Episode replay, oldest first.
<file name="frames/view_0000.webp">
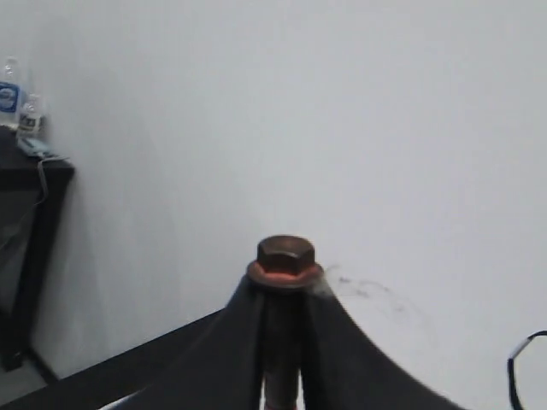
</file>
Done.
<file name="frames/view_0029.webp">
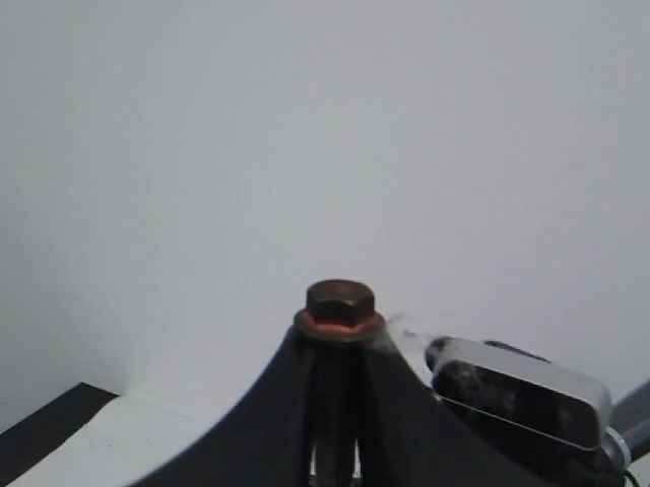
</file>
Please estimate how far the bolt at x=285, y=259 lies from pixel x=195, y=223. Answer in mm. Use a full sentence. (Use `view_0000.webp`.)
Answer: The direct distance between the bolt at x=285, y=259 and pixel x=195, y=223 works out to 683 mm.
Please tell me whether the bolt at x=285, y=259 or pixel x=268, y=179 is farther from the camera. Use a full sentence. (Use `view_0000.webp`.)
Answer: Of the bolt at x=285, y=259 and pixel x=268, y=179, the more distant from the viewpoint is pixel x=268, y=179.
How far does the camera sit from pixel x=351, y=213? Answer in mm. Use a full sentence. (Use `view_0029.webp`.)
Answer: The camera's distance to pixel x=351, y=213 comes out to 612 mm.
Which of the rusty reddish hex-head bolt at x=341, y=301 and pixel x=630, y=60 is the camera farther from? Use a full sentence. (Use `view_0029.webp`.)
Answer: Looking at the rusty reddish hex-head bolt at x=341, y=301 and pixel x=630, y=60, the one further back is pixel x=630, y=60.
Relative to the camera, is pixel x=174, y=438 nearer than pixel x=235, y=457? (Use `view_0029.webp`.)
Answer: Nope.
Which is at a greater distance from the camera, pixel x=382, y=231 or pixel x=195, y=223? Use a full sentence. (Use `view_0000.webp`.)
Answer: Of pixel x=382, y=231 and pixel x=195, y=223, the one farther from the camera is pixel x=195, y=223.
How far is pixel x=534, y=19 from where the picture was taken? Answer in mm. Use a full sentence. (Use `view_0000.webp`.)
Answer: From where the picture was taken, pixel x=534, y=19 is about 443 mm away.
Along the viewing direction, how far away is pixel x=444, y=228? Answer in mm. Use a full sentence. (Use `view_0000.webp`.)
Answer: The depth of pixel x=444, y=228 is 514 mm.
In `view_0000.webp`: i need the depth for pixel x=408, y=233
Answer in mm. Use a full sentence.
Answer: Pixel x=408, y=233 is at a depth of 541 mm.
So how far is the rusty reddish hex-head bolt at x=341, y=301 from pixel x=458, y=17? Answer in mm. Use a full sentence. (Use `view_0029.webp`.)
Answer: The direct distance between the rusty reddish hex-head bolt at x=341, y=301 and pixel x=458, y=17 works out to 491 mm.
